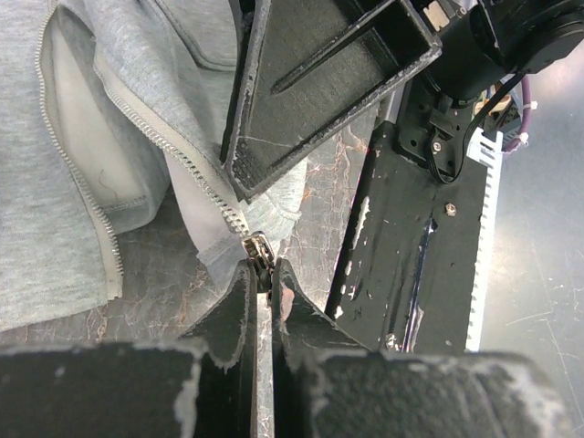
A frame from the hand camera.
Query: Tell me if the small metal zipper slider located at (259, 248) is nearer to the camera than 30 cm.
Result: Yes
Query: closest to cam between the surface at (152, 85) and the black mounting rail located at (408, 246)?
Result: The surface at (152, 85)
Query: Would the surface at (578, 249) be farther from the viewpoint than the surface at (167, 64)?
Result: Yes
